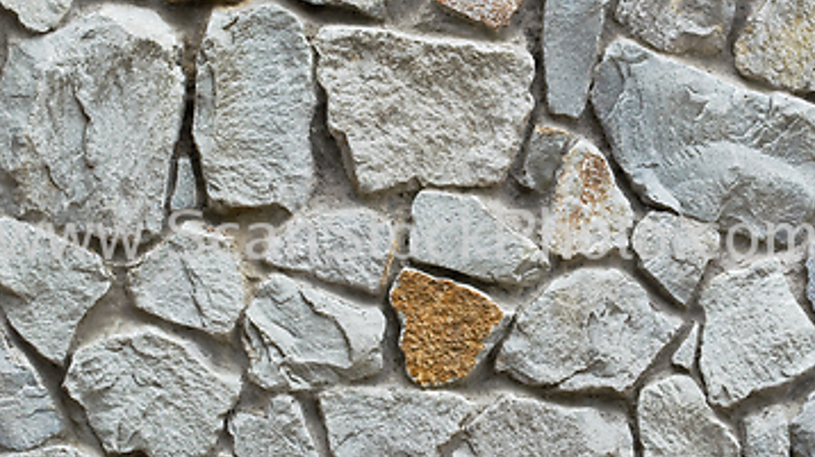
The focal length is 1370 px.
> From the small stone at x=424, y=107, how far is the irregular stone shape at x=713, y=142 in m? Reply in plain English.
It's about 0.40 meters.
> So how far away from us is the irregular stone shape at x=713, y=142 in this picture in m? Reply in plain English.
The camera is 1.85 meters from the irregular stone shape at x=713, y=142.
